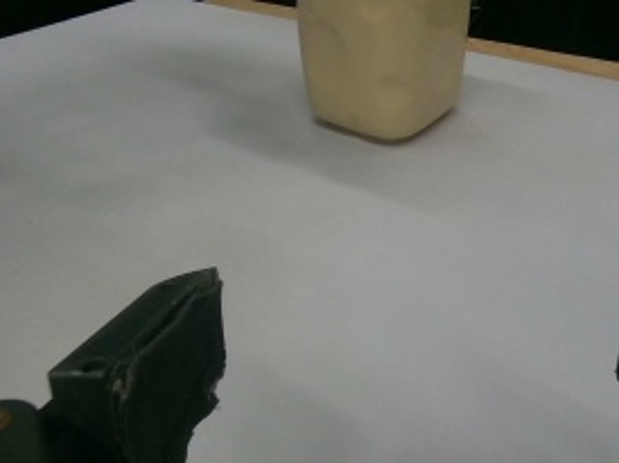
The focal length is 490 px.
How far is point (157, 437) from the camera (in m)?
0.070
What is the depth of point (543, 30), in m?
1.580
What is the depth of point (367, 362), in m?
0.179
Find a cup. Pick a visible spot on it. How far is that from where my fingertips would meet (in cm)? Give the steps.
Where the fingertips would meet: pixel (410, 299), depth ~ 11.2 cm
Cup: pixel (385, 59), depth ~ 25.9 cm
Forward = object depth - fingertip depth = 25.9 - 11.2 = 14.7 cm
Right of the fingertips ~ -0.2 cm
Down from the fingertips ~ -11.8 cm
Distance = sqrt(forward**2 + right**2 + down**2) = sqrt(14.7**2 + (-0.2)**2 + (-11.8)**2) = 18.9 cm
